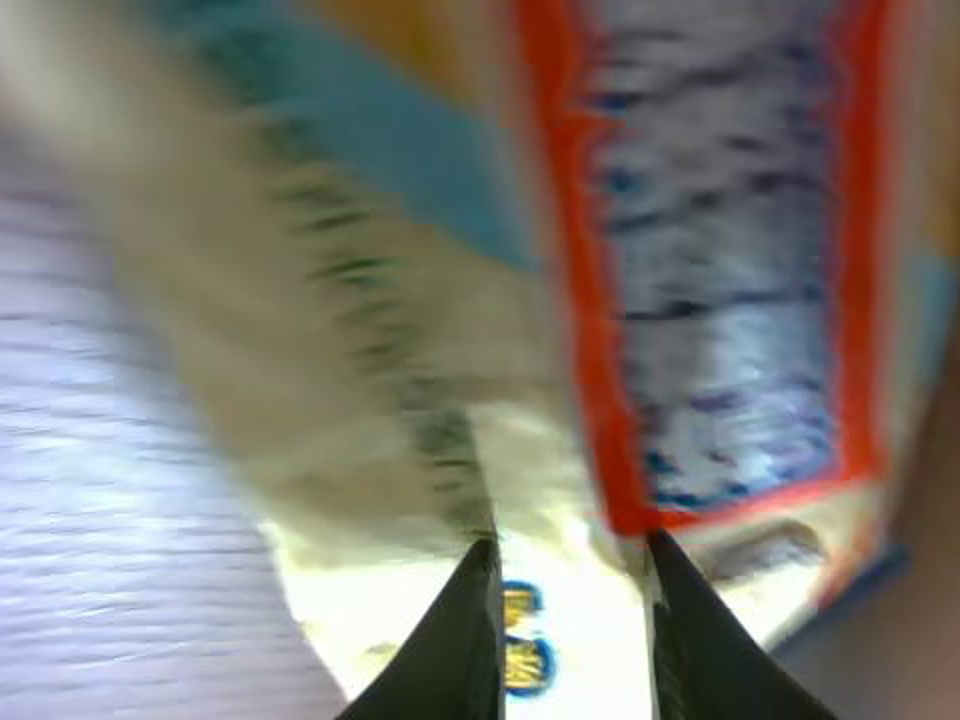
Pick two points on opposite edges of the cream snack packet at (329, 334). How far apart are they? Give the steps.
Real size ≈ 5.8 cm
Edge pixels: (200, 413), (516, 221)
Apparent size = √((516 - 200)² + (413 - 221)²) = 370 px
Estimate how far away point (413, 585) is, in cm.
11.4
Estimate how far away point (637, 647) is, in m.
0.133
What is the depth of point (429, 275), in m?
0.100
